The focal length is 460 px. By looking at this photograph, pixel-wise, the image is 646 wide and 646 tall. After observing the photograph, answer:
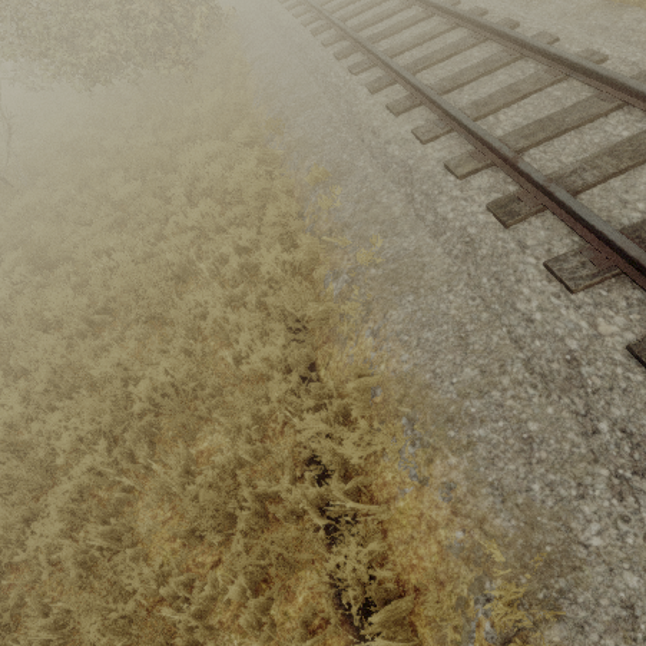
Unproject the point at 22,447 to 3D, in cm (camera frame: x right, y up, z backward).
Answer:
(-343, -141, -537)

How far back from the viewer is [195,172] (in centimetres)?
831

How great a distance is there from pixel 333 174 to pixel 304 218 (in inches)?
29.8

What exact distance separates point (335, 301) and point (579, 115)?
3388 mm

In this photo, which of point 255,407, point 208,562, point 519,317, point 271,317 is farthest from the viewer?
point 271,317

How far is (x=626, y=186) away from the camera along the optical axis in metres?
4.13

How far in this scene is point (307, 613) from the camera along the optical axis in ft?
11.1

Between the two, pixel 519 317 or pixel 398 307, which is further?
pixel 398 307

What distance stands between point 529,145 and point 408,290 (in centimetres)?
220

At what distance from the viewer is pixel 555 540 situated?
2802 millimetres

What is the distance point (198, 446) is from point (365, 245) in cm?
280

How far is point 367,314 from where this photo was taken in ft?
15.0

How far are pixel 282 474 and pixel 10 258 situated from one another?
704cm

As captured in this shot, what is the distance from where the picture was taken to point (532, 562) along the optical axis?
279 centimetres

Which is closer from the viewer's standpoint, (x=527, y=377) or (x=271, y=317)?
(x=527, y=377)

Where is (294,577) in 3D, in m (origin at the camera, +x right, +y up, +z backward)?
(-0.22, -2.01, -3.74)

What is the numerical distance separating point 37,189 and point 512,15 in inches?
386

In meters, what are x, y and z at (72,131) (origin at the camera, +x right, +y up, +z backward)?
(-6.43, 4.97, -11.69)

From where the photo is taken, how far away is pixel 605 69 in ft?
16.3

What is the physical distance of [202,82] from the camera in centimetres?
1103

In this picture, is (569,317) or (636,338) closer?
(636,338)

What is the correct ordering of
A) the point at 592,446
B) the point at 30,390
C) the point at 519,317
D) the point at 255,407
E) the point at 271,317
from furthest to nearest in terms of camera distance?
the point at 30,390 → the point at 271,317 → the point at 255,407 → the point at 519,317 → the point at 592,446

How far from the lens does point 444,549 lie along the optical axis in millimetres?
3175
